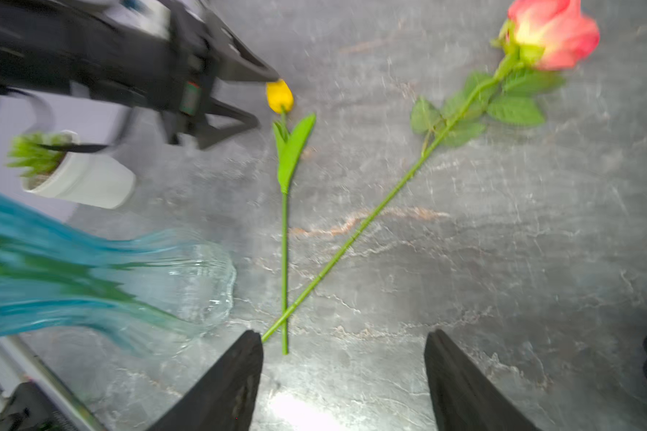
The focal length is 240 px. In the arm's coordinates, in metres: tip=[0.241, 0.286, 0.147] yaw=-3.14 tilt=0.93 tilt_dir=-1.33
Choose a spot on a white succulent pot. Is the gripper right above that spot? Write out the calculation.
White succulent pot: at (78, 177)
Going straight down, the gripper lands at: (388, 336)
Gap right in the picture ≈ -0.396 m
Gap up in the picture ≈ 0.174 m
Picture right, in the arm's axes = (cos(yaw), sin(yaw)) = (cos(-3.14), sin(-3.14)) = (-1.000, -0.002)
Picture up, in the arm's axes = (-sin(yaw), cos(yaw)) = (0.002, -1.000)
Move = gap right × picture right + gap up × picture up = -0.396 × (-1.000, -0.002) + 0.174 × (0.002, -1.000) = (0.396, -0.173) m
Target = tip + move = (0.241, 0.286) + (0.396, -0.173) = (0.637, 0.113) m
Length of the move = √(0.396² + (-0.173)²) = 0.432 m
Lined up (within 0.02 m)? 0.432 ≥ 0.02, so no
